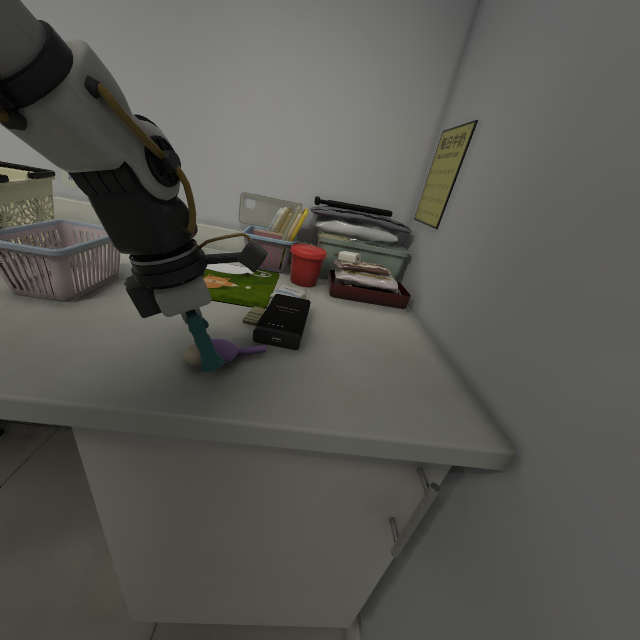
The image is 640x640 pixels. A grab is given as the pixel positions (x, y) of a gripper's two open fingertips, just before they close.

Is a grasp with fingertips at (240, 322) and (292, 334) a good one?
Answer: No

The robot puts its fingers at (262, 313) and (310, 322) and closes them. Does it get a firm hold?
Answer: Yes

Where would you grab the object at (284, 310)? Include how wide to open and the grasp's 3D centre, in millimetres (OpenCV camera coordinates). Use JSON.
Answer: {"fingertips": [[259, 316], [310, 326]], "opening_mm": 90, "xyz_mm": [-61, 3, 483]}

